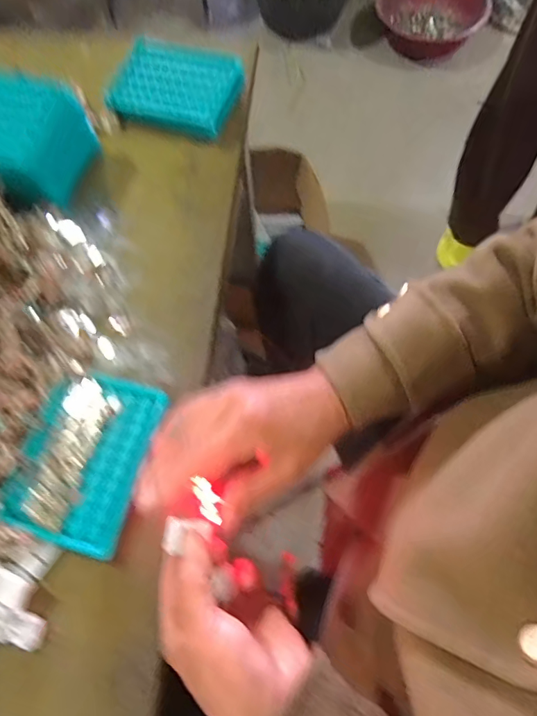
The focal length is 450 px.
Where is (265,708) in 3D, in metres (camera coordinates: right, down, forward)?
(-0.002, 0.184, 0.238)

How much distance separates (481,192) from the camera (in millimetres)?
1130

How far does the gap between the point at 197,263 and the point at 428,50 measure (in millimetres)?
1491

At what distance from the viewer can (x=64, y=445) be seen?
35.8cm

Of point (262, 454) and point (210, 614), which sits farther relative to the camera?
point (262, 454)

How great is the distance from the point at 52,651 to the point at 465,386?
35.1 centimetres

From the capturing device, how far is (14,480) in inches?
13.44

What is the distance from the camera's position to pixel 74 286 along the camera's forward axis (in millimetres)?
421

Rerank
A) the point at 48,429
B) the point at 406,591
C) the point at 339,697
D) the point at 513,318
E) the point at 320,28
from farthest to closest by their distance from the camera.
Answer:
the point at 320,28 → the point at 48,429 → the point at 513,318 → the point at 339,697 → the point at 406,591

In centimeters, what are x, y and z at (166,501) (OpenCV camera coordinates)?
(-6.3, 8.9, 27.9)

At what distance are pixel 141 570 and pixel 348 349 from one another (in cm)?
23.1

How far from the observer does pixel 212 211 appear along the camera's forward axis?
452mm

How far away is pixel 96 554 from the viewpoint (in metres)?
0.330

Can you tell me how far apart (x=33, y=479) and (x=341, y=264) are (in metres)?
0.363

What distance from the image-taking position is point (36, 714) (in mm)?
302

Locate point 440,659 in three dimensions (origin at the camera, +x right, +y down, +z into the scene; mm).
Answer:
(80, 140, 211)

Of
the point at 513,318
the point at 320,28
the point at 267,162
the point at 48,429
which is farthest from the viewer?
the point at 320,28

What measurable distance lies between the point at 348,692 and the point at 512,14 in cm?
197.9

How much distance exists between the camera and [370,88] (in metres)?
1.520

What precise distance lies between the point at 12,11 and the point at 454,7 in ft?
5.056

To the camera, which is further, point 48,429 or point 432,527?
point 48,429

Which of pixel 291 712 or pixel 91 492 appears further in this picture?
pixel 91 492

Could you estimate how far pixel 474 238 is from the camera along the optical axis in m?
1.260
